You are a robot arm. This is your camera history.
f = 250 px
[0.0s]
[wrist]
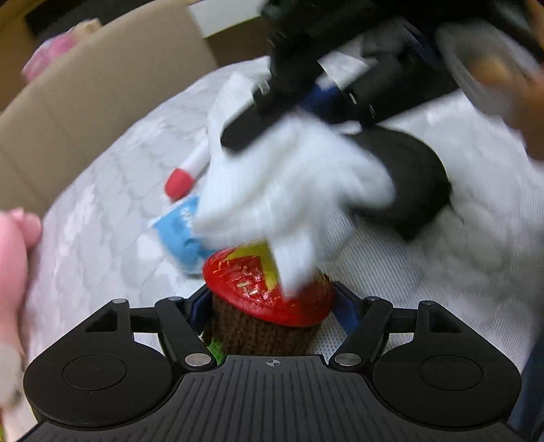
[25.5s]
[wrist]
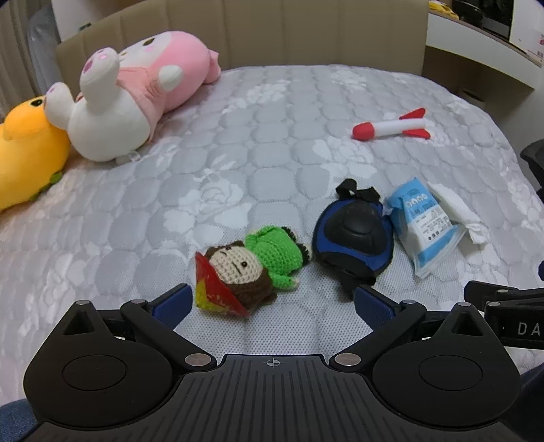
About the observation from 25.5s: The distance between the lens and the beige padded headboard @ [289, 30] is 66.2cm.
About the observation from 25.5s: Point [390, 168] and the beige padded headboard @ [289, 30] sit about 63.2cm from each other.
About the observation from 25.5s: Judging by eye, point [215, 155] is 43.5cm from the camera.
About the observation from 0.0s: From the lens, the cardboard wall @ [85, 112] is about 53.5cm away.
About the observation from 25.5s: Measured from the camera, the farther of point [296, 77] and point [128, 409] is point [296, 77].
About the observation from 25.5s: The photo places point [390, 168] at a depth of 39.2cm.
